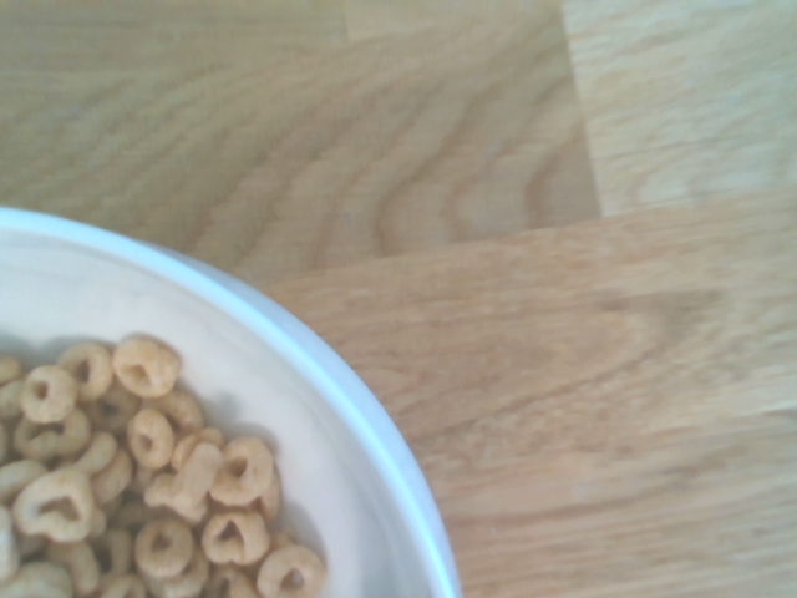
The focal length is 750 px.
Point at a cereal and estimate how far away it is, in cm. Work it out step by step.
Position in the image: (145, 366)
Endpoints: (113, 351), (174, 382)
Apparent size = √((174 - 113)² + (382 - 351)²) = 68 px
Real size ≈ 1.3 cm
Distance from the camera = focal length · real size / apparent size = 750 · 1.3 / 68 = 14.3 cm
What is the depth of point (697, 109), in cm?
17.6
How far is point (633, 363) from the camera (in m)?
0.17
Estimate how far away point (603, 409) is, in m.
0.17
